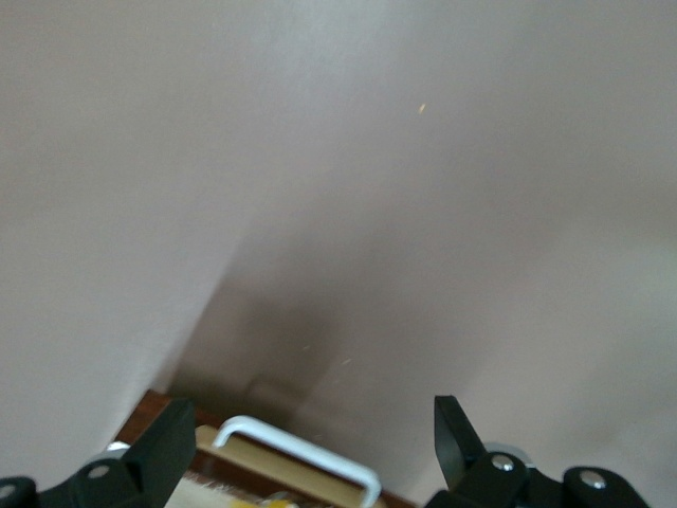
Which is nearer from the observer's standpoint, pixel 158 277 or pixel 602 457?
pixel 158 277

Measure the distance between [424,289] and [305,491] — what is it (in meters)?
0.254

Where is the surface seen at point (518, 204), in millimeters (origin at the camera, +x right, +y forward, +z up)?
(207, 474, 59)

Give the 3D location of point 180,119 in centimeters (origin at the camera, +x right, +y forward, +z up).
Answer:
(-16.8, 42.6, 14.3)

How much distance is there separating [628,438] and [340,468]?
0.463 meters

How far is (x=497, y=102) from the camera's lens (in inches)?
17.32

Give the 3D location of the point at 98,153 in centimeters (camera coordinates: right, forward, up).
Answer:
(-25.7, 43.1, 10.8)

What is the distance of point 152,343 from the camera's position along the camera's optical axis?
0.495 metres

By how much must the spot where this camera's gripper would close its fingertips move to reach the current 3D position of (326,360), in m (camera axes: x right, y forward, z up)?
(-0.008, 0.354, -0.073)

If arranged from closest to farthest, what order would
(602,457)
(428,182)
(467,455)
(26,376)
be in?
(467,455), (428,182), (26,376), (602,457)

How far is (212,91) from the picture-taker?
1.379ft

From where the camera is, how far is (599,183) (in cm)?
47.2

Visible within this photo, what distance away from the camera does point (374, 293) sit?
496mm

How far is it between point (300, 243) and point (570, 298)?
1.132ft

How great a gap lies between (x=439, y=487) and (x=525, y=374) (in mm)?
211

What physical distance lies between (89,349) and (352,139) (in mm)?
402

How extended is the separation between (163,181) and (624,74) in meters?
0.514

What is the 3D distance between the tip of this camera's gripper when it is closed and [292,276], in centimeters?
32.5

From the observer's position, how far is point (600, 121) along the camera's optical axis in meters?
0.452

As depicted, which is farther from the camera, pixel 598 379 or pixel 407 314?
pixel 598 379

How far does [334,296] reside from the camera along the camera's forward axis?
1.620 ft

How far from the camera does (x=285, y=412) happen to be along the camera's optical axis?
535mm

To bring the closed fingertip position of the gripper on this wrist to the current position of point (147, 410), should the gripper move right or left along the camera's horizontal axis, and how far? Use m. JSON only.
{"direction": "left", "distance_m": 0.168}

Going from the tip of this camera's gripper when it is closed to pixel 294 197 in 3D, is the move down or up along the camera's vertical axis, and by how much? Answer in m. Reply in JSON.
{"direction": "up", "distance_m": 0.125}

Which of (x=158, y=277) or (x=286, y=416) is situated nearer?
(x=158, y=277)

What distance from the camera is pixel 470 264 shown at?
1.613ft

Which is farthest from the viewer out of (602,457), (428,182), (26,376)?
(602,457)
